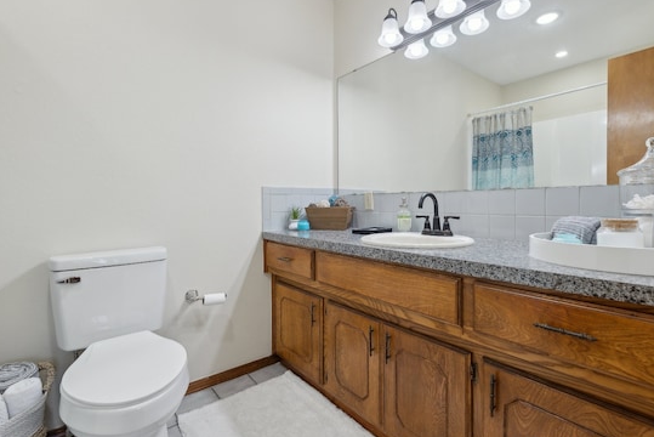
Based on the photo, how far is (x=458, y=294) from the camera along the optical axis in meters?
0.97

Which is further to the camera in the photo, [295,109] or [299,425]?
[295,109]

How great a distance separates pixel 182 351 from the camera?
1298 millimetres

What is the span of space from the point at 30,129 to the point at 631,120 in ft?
7.69

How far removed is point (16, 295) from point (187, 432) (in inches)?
35.6

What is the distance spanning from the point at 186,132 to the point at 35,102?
584 millimetres

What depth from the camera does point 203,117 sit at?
181 cm

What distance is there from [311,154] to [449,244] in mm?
1321

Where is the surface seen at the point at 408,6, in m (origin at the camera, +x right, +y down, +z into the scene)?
(0.48, -1.25, 1.84)

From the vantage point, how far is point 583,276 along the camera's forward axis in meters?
0.70

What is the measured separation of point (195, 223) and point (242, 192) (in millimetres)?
315

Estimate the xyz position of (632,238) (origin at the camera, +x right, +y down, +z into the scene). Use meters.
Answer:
(0.78, 0.05, 0.79)

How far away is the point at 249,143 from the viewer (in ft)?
6.48

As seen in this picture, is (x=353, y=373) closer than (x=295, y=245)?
Yes

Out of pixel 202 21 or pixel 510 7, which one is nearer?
pixel 510 7

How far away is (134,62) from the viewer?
1.62m

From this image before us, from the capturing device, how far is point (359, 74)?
2216 millimetres

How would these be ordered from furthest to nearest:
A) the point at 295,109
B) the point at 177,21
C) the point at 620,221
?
the point at 295,109 > the point at 177,21 > the point at 620,221

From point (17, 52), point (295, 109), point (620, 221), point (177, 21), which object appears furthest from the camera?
point (295, 109)

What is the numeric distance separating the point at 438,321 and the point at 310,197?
140 centimetres

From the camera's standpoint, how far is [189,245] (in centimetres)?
180

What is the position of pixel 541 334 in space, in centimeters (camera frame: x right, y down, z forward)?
(53, 28, 78)

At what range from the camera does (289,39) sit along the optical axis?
2145mm
